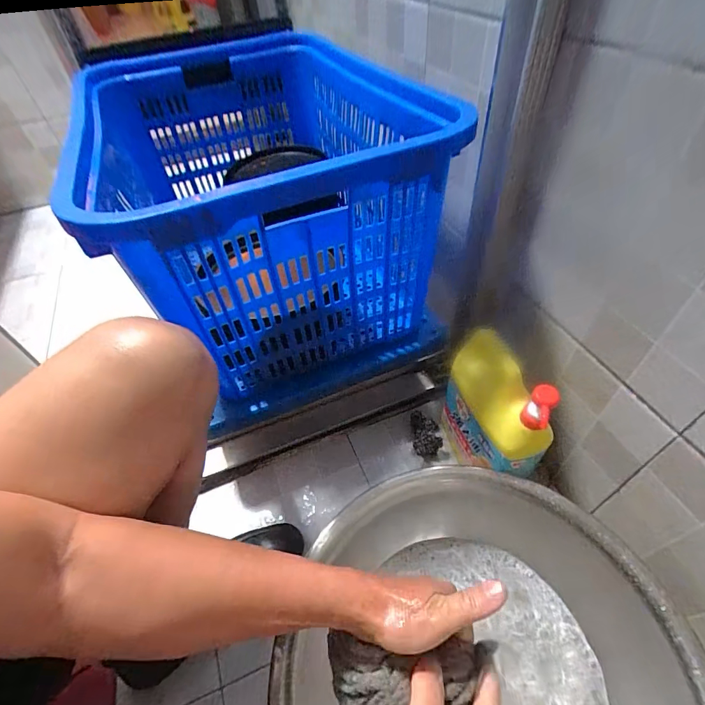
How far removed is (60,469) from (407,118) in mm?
567

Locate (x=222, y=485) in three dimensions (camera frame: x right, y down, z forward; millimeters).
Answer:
(-237, 242, 713)

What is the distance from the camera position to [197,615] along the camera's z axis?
298 millimetres

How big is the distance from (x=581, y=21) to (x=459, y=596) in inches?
21.63

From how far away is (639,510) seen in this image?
0.51 metres

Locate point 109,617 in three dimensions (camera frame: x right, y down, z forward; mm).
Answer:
(-171, 187, 276)

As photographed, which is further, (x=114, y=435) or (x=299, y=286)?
(x=299, y=286)

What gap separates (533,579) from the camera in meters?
0.58

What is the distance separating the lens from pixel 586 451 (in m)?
0.58

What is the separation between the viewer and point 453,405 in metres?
0.66

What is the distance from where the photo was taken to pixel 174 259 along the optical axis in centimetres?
39.5

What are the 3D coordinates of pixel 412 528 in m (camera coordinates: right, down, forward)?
(0.090, 0.266, 0.593)

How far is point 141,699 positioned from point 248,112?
3.249 ft

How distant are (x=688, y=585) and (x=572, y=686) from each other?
0.19 meters

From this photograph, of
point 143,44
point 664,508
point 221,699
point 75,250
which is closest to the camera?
point 664,508

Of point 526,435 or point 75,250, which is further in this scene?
point 75,250

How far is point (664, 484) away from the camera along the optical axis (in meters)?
0.47

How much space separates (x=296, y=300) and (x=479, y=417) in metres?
0.32

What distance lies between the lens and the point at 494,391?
54.6 cm

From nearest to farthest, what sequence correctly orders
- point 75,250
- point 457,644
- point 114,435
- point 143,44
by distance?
point 114,435, point 457,644, point 143,44, point 75,250

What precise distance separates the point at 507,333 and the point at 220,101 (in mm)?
712

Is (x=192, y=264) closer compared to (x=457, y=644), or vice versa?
(x=457, y=644)

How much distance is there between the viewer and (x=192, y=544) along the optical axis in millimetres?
328
